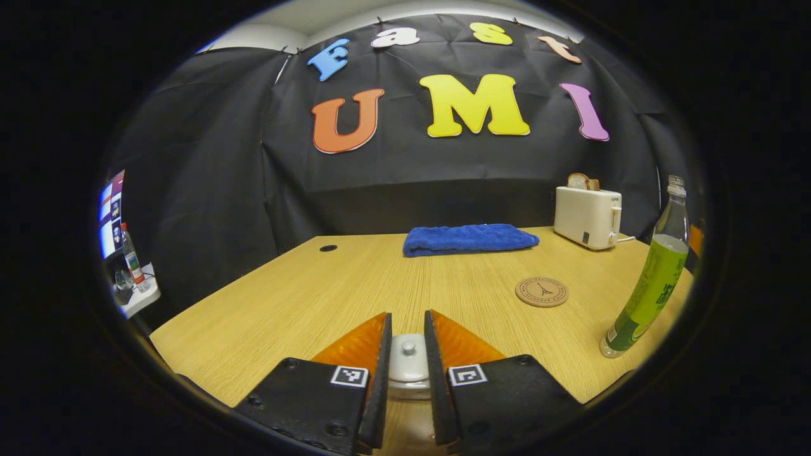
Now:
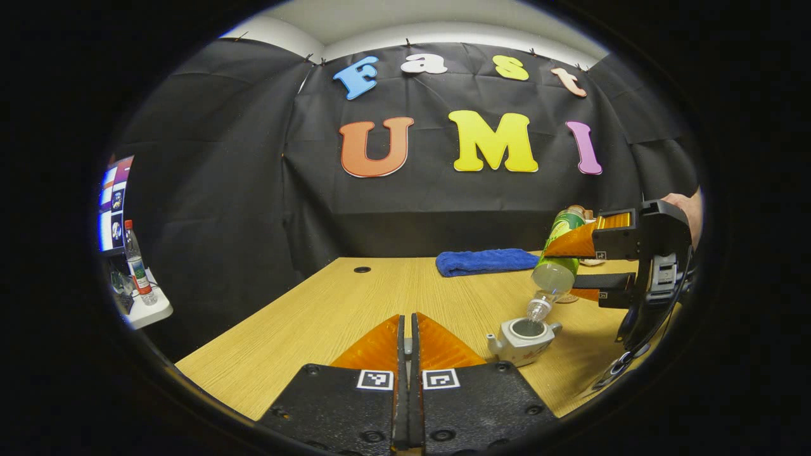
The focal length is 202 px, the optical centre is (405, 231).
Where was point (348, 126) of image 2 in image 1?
[319, 106]
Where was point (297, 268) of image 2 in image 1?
[280, 248]
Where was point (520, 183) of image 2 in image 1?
[508, 148]
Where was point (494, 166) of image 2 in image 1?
[475, 129]
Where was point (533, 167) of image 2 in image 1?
[524, 129]
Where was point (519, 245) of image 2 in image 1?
[511, 220]
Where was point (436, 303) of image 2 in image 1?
[374, 286]
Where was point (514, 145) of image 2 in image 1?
[498, 107]
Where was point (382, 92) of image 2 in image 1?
[353, 69]
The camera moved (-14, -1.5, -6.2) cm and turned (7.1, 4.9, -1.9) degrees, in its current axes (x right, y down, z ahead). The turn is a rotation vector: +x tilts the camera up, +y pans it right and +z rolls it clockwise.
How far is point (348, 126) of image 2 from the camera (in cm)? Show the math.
In image 1: (319, 106)
Lens distortion: too large to triangulate
Depth ≈ 70.2 cm
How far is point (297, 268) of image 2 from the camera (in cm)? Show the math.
In image 1: (280, 248)
Lens distortion: too large to triangulate
Depth ≈ 75.1 cm
